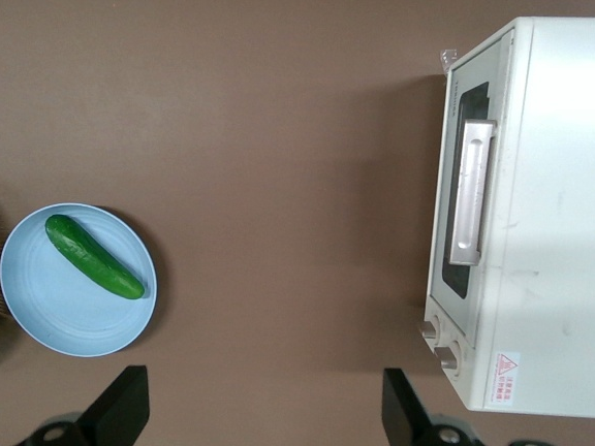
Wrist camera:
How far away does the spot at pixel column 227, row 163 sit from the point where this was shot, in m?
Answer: 0.556
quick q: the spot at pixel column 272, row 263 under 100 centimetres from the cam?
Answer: Yes.
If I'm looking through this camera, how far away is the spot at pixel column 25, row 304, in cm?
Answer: 57.8
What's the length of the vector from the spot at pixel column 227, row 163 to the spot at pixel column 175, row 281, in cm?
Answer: 19.0
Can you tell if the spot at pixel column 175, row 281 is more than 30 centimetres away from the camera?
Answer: Yes.
